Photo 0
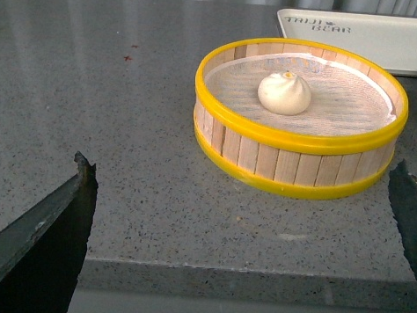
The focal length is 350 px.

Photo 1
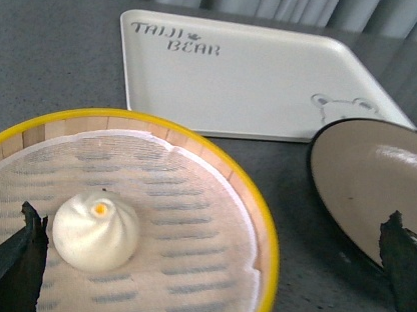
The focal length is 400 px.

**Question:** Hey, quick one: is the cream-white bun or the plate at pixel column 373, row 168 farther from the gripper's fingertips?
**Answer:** The plate

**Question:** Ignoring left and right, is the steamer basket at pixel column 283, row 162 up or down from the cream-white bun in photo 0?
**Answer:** Down

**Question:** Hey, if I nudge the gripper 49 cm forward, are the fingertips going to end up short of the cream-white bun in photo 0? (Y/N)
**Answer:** N

